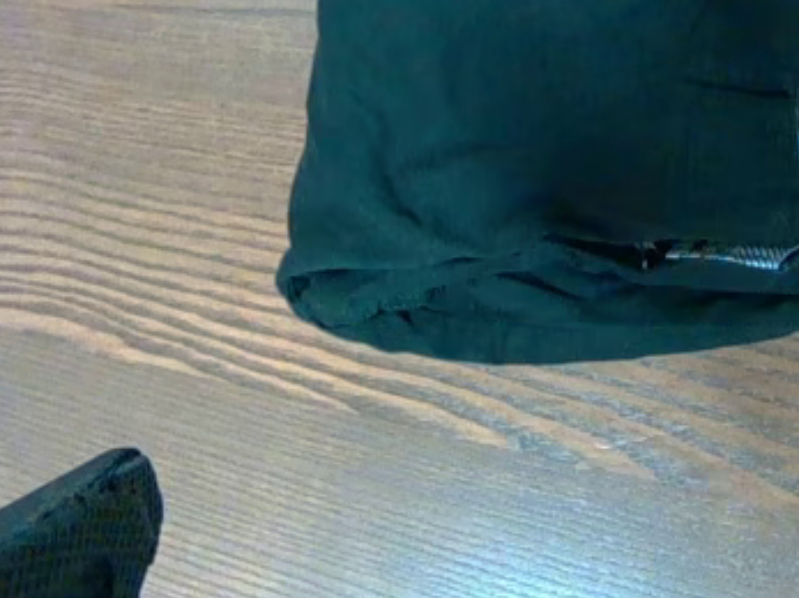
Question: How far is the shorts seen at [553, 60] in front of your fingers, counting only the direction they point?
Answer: About 24.2 centimeters along the axis.

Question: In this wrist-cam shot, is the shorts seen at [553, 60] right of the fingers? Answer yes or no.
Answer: Yes.

